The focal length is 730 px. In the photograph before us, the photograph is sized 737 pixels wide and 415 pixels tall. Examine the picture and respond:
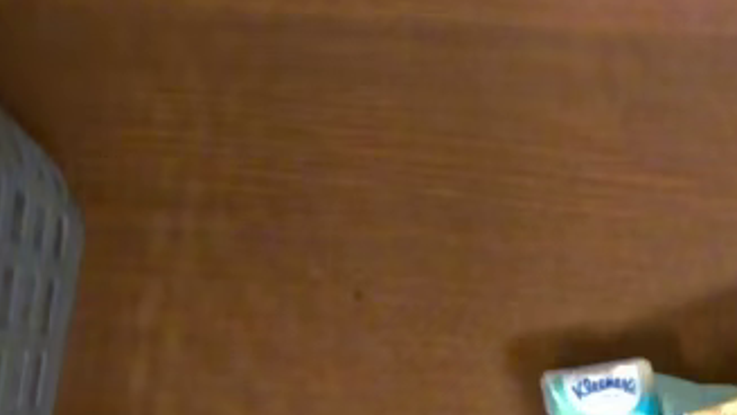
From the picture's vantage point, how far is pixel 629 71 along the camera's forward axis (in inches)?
16.30

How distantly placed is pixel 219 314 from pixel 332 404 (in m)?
0.08

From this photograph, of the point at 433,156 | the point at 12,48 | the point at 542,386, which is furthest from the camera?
the point at 12,48

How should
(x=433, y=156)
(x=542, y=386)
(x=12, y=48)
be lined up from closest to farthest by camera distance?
(x=542, y=386) → (x=433, y=156) → (x=12, y=48)

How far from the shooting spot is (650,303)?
38.3 centimetres

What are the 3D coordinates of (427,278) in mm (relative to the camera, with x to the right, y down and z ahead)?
(32, 39, 395)

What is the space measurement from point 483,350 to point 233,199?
0.16 meters

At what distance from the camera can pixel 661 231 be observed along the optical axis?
39.1 centimetres

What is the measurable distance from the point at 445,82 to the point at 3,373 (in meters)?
0.27

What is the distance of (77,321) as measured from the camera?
1.325 feet

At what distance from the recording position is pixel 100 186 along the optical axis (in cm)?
42.2

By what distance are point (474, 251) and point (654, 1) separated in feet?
0.58

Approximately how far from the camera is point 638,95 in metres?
0.41

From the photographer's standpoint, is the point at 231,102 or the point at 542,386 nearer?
the point at 542,386

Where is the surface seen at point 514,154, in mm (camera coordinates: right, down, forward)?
(81, -29, 408)

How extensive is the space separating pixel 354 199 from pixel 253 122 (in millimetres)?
74

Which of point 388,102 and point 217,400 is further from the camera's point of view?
point 388,102

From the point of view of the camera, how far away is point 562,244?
39.4 cm

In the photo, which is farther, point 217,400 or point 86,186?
point 86,186

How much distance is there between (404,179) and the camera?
16.11 inches

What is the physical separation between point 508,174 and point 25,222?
9.62 inches

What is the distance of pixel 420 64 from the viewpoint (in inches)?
16.71

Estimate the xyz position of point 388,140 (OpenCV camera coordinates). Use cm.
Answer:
(1.1, -3.6, 41.5)
